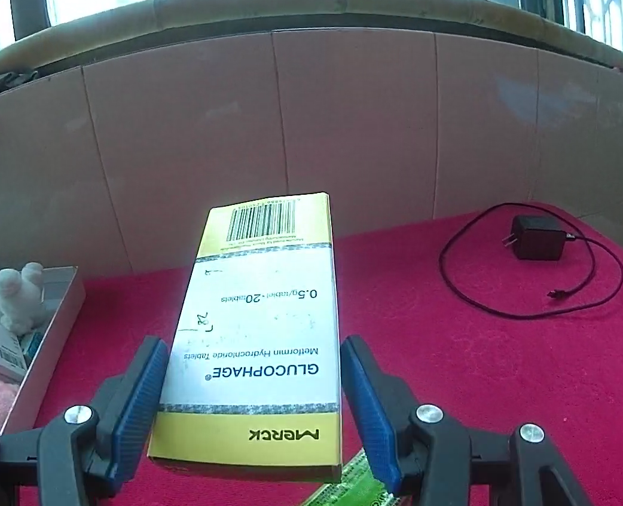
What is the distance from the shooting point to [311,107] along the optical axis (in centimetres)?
37.4

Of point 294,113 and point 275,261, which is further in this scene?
point 294,113

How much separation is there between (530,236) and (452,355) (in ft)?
0.636

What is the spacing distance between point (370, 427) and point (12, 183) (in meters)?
0.434

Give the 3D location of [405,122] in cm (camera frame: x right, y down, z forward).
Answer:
(11.6, -15.4, 41.1)

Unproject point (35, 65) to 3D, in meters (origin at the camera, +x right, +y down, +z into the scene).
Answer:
(-0.298, -0.213, 0.284)

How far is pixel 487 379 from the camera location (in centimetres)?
26.0

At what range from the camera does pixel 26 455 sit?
0.181 ft

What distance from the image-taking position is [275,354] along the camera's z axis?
103 mm

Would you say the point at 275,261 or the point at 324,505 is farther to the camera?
the point at 324,505

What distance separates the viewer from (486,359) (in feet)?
0.909

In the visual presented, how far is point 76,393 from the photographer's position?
0.819 feet

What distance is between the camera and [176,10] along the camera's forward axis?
1.010 ft

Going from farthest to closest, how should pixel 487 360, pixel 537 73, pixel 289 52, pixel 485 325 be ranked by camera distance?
pixel 537 73, pixel 289 52, pixel 485 325, pixel 487 360

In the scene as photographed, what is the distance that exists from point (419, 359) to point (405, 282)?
104 mm

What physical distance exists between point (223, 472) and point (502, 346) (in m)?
0.278

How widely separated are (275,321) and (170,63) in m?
0.316

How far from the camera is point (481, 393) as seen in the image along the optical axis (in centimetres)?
25.0

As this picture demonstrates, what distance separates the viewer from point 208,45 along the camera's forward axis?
12.35 inches

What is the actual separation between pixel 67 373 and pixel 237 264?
25.6 cm

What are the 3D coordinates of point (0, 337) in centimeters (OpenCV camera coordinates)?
(-25.0, 7.2, 21.6)

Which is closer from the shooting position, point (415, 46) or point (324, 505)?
point (324, 505)

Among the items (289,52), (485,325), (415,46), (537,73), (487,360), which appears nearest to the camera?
(487,360)
